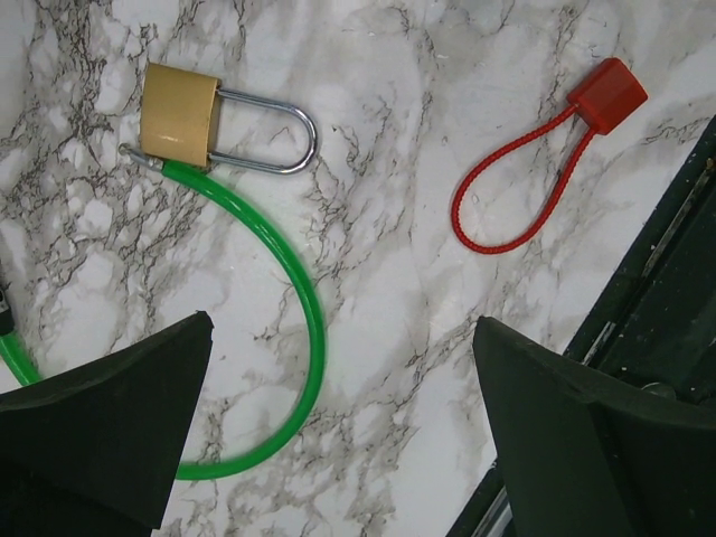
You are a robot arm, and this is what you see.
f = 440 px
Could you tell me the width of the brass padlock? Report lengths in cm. 4.6 cm
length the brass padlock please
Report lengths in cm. 11.4 cm
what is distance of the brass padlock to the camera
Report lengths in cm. 27.6 cm
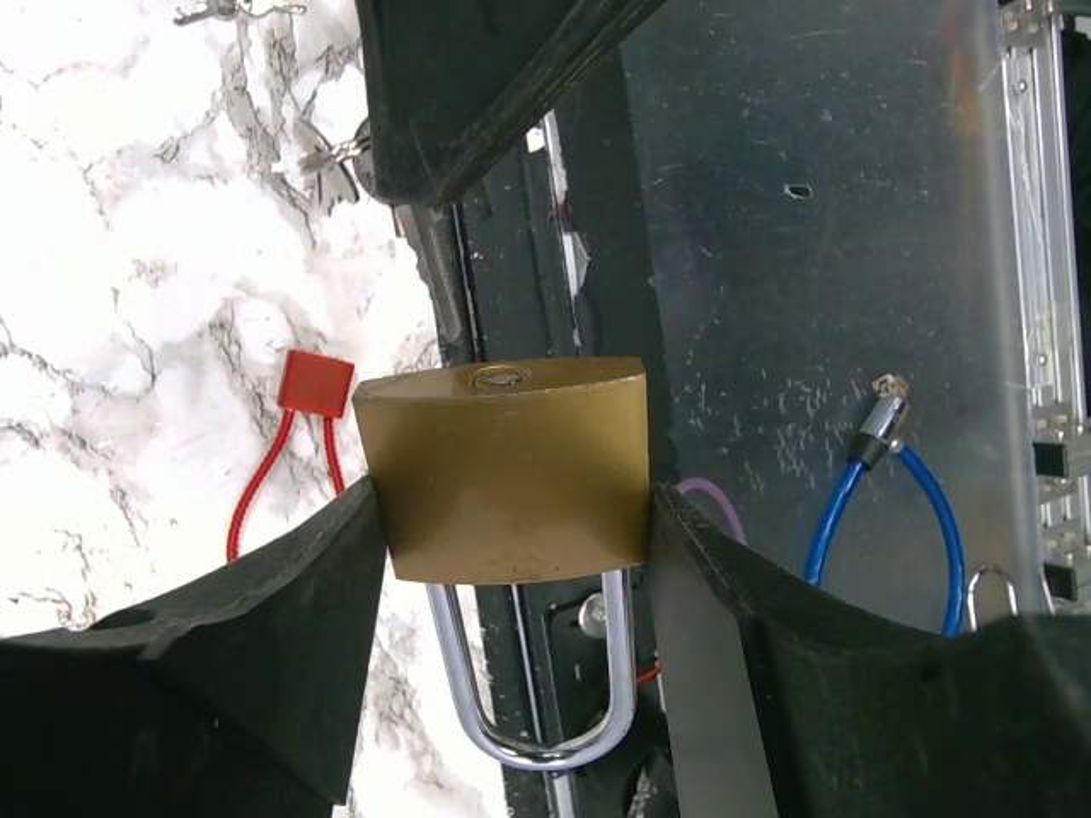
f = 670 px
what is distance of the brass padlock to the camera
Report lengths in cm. 12.8 cm
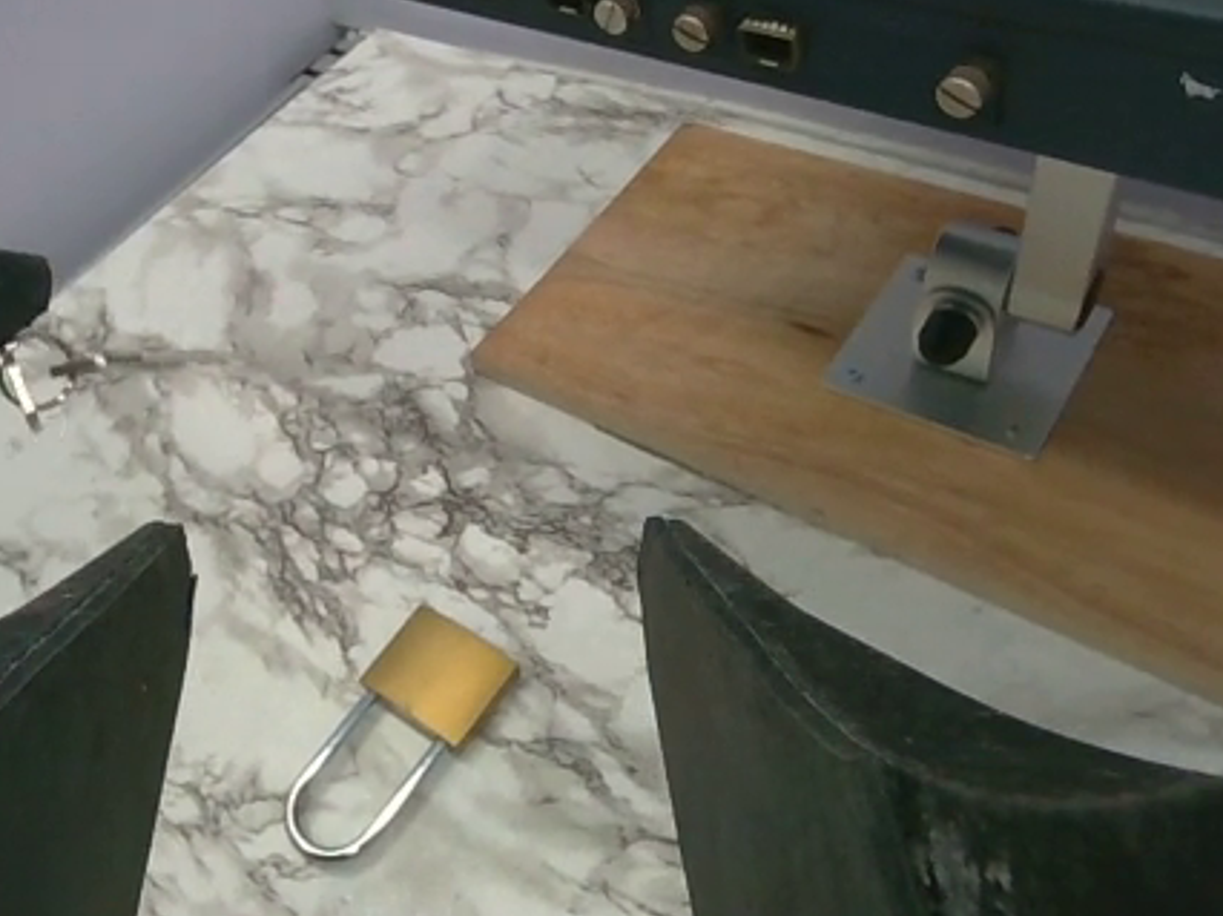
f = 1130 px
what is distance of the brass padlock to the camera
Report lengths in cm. 48.7 cm
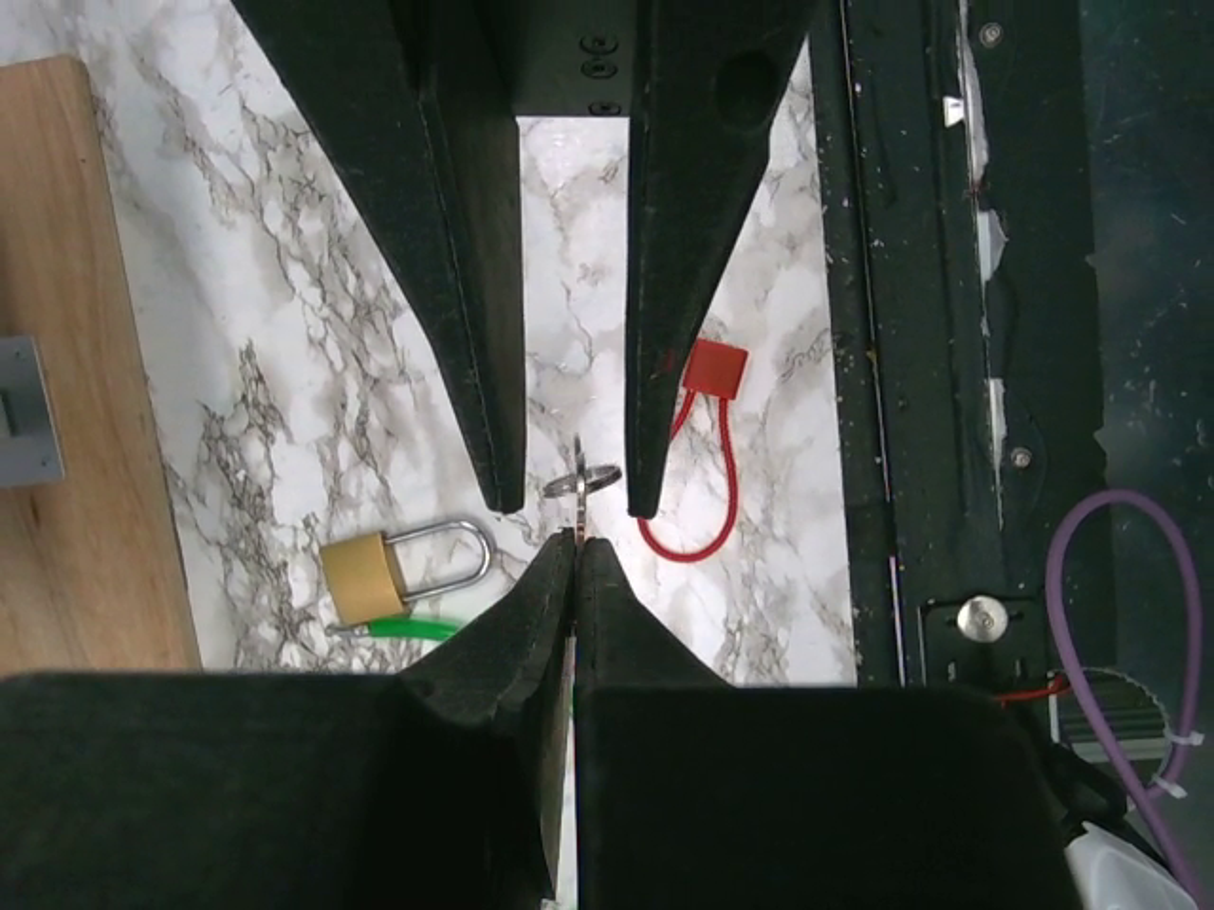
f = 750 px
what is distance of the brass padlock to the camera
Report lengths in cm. 49.1 cm
